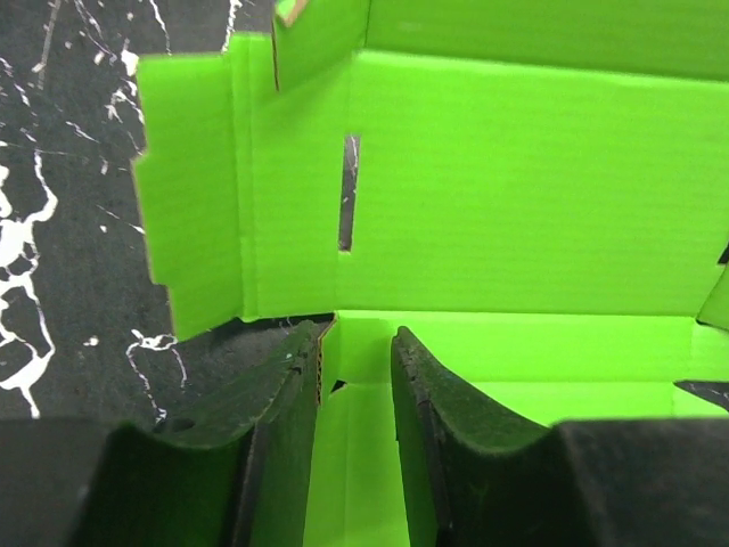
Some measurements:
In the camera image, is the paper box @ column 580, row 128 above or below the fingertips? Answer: Above.
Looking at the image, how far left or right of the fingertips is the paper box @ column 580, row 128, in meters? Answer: Right 0.06 m.
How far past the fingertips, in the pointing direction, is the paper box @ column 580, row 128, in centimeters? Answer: 3 cm.
